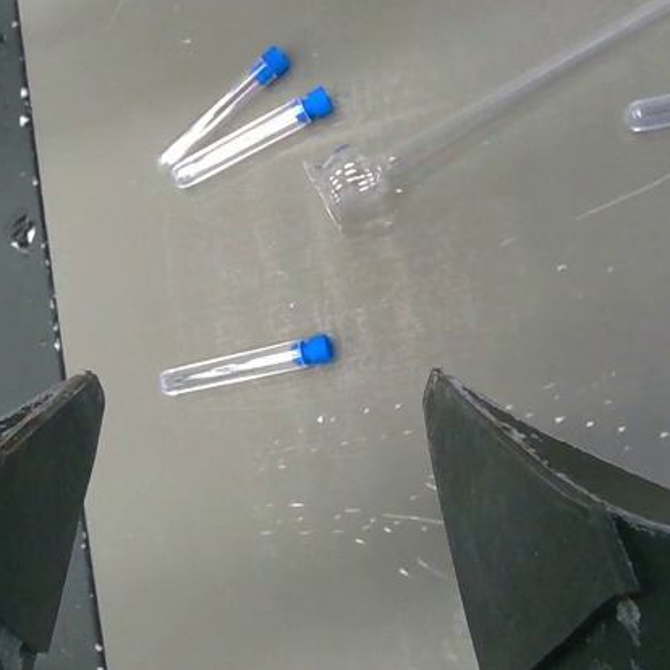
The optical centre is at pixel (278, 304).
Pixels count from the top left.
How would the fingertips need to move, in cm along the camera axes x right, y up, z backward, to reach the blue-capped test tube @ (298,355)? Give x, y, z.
[1.3, -0.3, -14.1]

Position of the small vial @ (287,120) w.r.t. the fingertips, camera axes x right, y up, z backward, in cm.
[0.8, 11.0, -16.0]

